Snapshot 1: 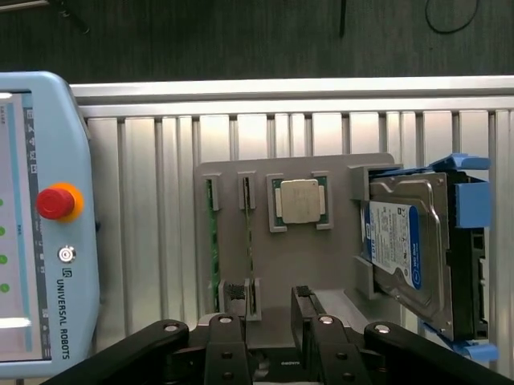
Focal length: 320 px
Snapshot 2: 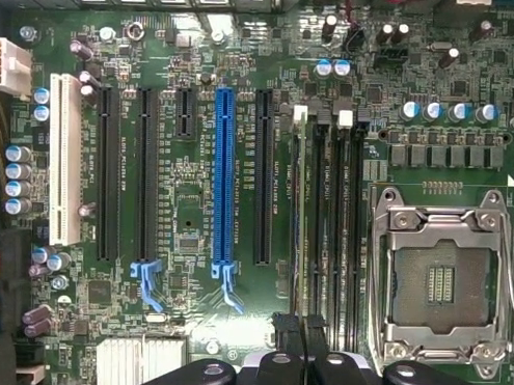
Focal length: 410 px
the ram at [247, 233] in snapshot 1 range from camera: 32.4 cm
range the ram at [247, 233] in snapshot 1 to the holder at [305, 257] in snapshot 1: 6.6 cm
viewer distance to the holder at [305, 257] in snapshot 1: 33.0 cm
